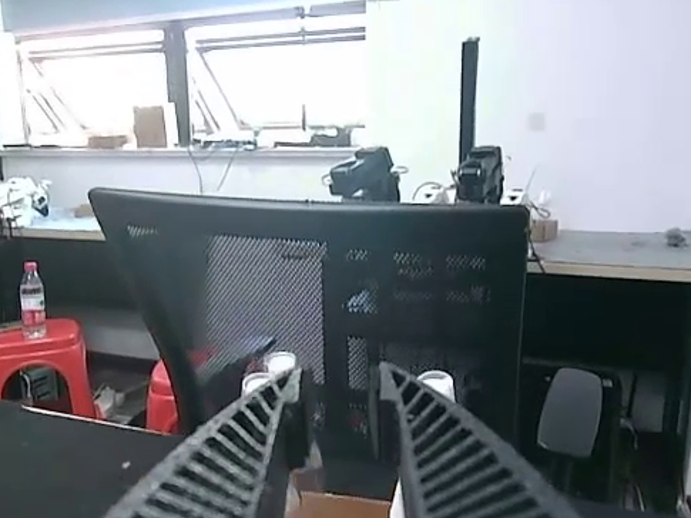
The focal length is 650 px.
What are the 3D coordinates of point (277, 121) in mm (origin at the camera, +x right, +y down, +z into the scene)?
(-239, -482, 2297)

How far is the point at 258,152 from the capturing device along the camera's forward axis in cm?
226.0

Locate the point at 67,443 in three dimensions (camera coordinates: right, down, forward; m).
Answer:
(-0.235, 0.157, 0.563)

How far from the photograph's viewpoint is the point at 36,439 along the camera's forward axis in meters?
0.57

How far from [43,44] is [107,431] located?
2.47 meters

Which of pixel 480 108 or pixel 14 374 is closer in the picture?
pixel 14 374

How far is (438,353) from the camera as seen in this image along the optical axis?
686 mm

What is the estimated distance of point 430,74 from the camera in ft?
6.56

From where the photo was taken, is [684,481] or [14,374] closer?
[14,374]

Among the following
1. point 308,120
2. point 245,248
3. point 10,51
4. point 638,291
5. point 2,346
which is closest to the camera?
point 245,248

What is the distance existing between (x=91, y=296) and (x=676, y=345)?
1677 millimetres

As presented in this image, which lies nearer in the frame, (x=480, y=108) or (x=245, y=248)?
(x=245, y=248)

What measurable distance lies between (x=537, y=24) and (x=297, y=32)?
0.79 meters

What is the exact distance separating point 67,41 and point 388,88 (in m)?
1.33

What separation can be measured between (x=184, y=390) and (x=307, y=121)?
1.62 metres

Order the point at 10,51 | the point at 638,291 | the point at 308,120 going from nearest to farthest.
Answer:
the point at 638,291 → the point at 308,120 → the point at 10,51

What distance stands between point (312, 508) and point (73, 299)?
1.80 meters

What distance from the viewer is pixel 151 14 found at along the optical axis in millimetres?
2377

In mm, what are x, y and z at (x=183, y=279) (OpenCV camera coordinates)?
(-170, 22, 691)

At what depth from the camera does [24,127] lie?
2712mm

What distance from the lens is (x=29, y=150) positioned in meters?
2.62

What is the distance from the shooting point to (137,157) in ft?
8.00

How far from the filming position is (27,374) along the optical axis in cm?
145.4
